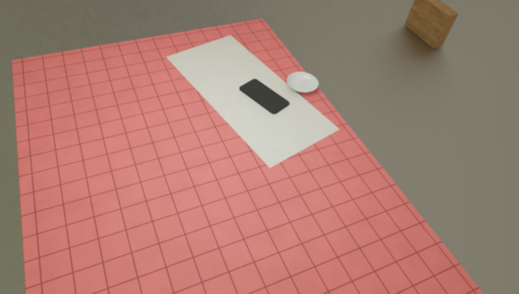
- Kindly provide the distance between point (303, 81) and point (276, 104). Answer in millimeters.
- 145 mm
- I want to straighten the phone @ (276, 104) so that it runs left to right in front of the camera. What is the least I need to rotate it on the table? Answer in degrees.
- 45 degrees
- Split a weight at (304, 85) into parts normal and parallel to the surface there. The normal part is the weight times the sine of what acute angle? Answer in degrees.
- 90 degrees
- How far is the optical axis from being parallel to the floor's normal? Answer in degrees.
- 42 degrees
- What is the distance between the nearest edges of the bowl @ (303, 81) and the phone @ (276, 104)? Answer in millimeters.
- 41 mm
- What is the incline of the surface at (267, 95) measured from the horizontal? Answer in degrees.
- 0 degrees
